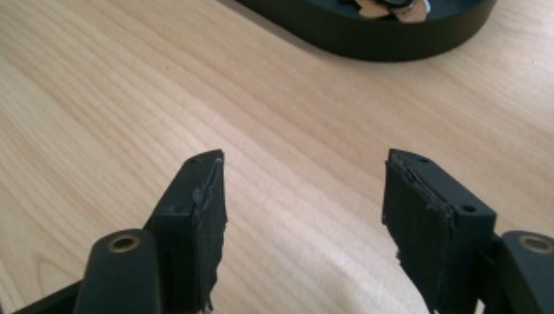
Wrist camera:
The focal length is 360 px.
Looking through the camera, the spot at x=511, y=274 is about 63 millimeters away.
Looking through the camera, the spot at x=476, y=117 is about 191 millimeters away.
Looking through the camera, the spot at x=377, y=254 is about 159 millimeters away.
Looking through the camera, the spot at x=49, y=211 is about 177 millimeters away.
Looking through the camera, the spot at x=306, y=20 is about 210 millimeters away.
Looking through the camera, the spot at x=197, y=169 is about 90 millimeters away.
